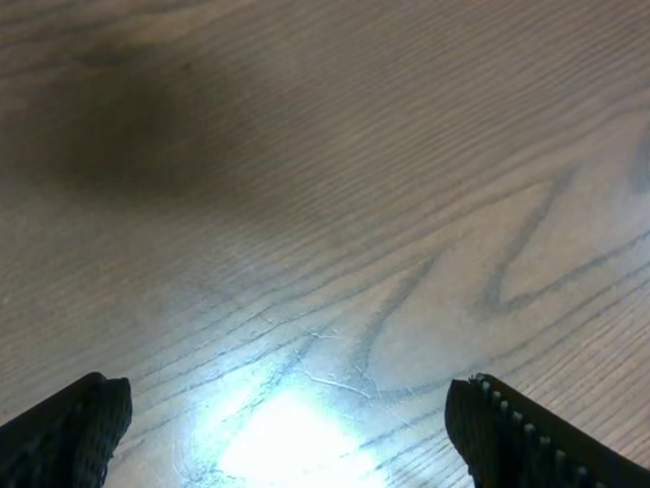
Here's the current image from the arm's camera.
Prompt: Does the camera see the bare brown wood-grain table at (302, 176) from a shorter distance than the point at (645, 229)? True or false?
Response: True.

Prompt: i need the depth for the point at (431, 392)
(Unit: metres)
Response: The camera is 0.266 metres from the point at (431, 392).

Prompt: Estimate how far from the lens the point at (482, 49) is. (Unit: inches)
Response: Somewhere near 11.1 inches.

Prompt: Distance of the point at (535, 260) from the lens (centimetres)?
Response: Around 28.7 centimetres.

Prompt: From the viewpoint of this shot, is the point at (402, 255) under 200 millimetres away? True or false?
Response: False.

